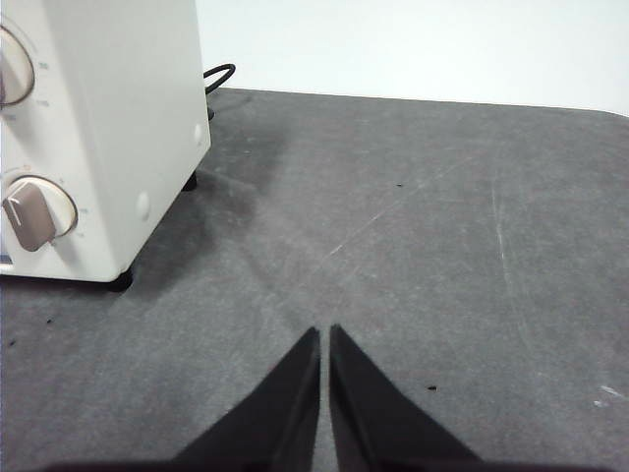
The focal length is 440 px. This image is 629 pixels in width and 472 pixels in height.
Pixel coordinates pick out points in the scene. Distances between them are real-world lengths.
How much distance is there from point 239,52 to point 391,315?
1.689 feet

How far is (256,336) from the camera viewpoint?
272mm

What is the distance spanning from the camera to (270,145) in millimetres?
515

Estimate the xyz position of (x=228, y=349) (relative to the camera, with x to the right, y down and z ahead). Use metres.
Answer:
(-0.056, 0.068, 0.263)

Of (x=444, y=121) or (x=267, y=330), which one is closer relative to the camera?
(x=267, y=330)

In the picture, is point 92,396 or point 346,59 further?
point 346,59

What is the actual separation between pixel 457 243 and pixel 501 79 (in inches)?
15.60

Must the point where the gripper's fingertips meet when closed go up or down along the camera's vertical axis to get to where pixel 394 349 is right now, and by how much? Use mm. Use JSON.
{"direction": "down", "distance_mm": 40}

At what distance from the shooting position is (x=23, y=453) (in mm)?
205

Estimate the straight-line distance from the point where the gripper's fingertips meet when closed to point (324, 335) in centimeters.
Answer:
15.6

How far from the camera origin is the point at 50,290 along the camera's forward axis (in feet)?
0.971

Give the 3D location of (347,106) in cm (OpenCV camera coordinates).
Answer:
(3.6, -18.6, 64.2)

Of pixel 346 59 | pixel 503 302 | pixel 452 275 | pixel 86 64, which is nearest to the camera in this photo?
pixel 86 64

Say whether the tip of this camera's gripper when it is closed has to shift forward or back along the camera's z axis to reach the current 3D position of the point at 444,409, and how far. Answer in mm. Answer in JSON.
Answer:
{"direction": "forward", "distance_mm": 113}

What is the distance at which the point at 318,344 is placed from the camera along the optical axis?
113 millimetres

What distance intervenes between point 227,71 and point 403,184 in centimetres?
34.6

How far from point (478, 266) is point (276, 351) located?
6.73 inches

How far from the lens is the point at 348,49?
0.643 m

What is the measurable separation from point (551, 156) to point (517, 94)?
0.181 m

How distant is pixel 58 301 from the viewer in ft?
0.947

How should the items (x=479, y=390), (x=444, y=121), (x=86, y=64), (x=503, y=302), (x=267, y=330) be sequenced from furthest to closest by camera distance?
(x=444, y=121) → (x=503, y=302) → (x=267, y=330) → (x=479, y=390) → (x=86, y=64)

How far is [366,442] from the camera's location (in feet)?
0.230

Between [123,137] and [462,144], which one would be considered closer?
[123,137]

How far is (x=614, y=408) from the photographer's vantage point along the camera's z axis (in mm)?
241

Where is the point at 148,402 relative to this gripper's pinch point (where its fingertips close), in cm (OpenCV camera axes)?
(-9.1, 5.8, 10.9)

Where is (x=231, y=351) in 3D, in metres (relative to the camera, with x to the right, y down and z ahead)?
(-0.054, 0.069, 0.262)

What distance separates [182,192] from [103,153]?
180 millimetres
